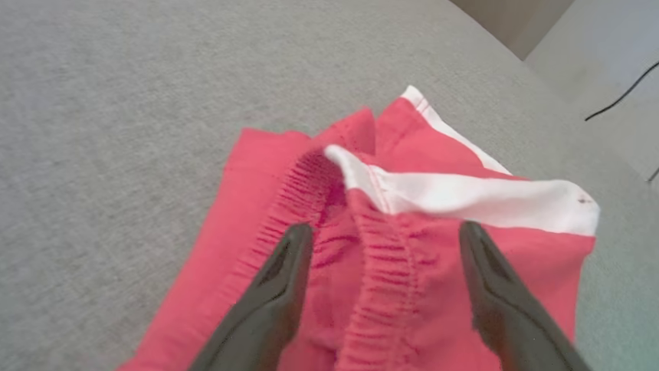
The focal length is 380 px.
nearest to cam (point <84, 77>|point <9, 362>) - Point <9, 362>
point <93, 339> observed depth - 12 centimetres
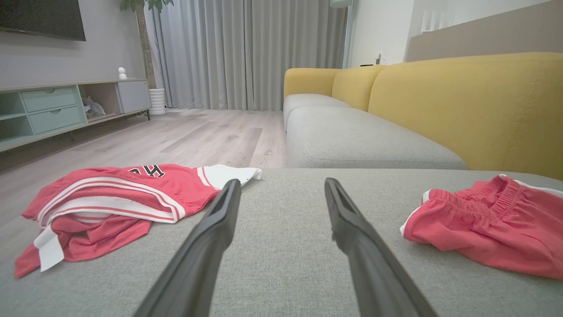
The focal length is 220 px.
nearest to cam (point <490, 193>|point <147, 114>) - Point <490, 193>
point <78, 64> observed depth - 200 centimetres
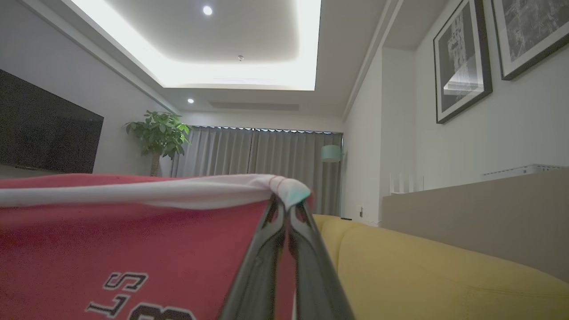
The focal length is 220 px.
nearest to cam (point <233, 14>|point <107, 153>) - Point <233, 14>
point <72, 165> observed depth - 212 centimetres
